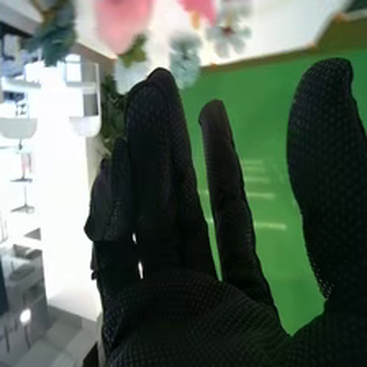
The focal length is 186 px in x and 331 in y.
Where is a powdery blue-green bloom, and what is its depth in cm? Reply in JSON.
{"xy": [186, 59], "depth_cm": 24.9}
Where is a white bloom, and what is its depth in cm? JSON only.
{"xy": [131, 75], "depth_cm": 22.0}
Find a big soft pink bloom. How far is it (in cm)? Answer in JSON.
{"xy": [123, 20], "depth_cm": 13.0}
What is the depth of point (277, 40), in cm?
26.2
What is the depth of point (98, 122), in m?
2.395
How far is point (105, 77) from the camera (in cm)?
254.7
